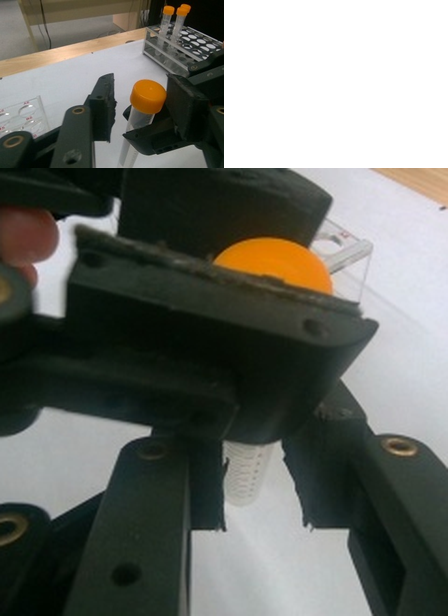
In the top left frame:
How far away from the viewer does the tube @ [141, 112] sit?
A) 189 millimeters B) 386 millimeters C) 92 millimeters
C
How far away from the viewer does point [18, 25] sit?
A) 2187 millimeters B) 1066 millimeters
A
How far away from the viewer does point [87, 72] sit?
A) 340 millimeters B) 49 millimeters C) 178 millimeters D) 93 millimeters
A
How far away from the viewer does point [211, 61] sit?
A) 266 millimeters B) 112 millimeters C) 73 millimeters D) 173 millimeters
B
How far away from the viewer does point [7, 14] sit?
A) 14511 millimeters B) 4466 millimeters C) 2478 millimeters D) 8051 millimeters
C
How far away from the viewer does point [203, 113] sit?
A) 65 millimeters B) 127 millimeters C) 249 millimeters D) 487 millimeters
A
